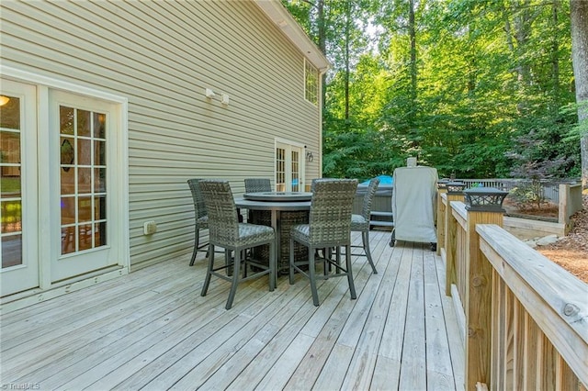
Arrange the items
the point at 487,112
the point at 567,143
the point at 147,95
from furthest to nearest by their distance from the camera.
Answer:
the point at 487,112, the point at 567,143, the point at 147,95

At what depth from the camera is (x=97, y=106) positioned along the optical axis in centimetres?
304

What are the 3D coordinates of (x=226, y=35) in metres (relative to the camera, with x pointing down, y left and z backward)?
(-2.72, 1.14, -4.89)

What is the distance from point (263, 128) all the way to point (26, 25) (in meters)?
4.04

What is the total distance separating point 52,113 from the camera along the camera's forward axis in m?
2.65

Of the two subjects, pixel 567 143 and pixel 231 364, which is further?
pixel 567 143

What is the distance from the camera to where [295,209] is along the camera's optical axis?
2793 mm

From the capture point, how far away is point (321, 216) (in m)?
2.55

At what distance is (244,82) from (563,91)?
11409 millimetres

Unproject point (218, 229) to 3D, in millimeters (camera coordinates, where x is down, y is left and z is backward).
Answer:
(306, 693, -2641)

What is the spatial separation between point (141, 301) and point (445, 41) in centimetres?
1346

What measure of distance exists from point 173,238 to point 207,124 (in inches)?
71.4

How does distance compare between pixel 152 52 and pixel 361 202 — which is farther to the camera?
pixel 361 202

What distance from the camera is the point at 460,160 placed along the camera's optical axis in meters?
11.4

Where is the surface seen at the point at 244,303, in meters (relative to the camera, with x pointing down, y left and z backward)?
(0.94, 0.43, -2.51)

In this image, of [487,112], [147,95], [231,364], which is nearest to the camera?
[231,364]

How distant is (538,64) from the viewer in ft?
34.8

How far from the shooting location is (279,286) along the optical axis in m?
2.90

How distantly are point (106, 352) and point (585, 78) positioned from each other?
1045cm

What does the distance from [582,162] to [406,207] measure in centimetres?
648

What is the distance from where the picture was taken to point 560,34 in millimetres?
9578

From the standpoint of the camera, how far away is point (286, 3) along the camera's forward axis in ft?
37.1

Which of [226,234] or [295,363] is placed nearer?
[295,363]
